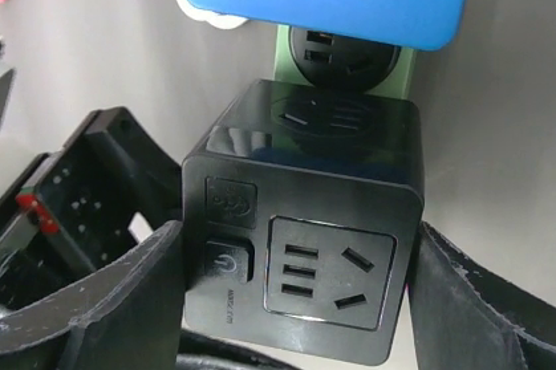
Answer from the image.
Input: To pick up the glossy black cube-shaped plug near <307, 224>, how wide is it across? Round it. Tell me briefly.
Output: Looks like 5cm.
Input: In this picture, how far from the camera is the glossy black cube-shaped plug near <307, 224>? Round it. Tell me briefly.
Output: About 12cm from the camera.
